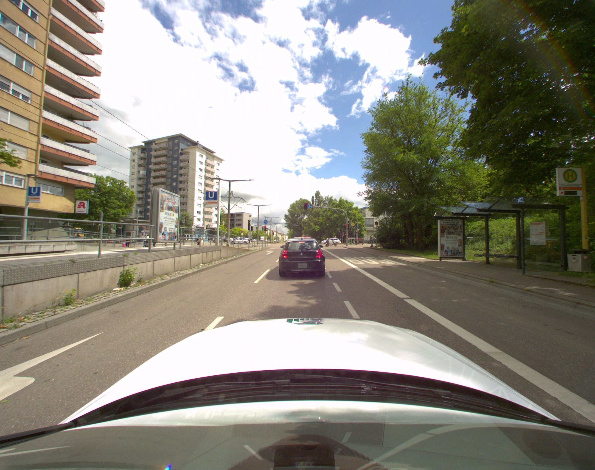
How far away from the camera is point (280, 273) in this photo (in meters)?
8.15

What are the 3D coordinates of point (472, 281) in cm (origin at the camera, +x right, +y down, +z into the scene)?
(548, 150, 712)

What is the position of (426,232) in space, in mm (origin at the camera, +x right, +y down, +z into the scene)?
(14072, -160, 25052)

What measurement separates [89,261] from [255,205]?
52104 mm

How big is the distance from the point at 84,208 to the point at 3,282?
30854mm

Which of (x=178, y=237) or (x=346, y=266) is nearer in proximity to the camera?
(x=178, y=237)

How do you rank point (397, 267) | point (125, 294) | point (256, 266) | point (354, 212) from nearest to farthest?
point (125, 294) → point (397, 267) → point (256, 266) → point (354, 212)

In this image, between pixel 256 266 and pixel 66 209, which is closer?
pixel 256 266

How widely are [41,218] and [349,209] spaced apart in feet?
192

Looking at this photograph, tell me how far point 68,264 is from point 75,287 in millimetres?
499

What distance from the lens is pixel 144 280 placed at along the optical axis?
22.5 feet

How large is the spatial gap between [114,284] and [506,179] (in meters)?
16.5

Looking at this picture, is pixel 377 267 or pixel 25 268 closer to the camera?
pixel 25 268

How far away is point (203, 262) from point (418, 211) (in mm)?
16296

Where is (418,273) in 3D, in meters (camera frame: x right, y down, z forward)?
(4.54, 1.51, 8.63)

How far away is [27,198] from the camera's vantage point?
71.3 ft

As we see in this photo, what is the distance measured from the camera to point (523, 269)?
8.73 metres

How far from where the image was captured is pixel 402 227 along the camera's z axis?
23.9 meters

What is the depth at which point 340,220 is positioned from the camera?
196ft

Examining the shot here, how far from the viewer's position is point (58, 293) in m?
4.44

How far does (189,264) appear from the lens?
378 inches

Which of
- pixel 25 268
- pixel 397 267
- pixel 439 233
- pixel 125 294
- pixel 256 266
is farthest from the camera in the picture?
pixel 439 233

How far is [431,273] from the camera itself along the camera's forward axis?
858 centimetres
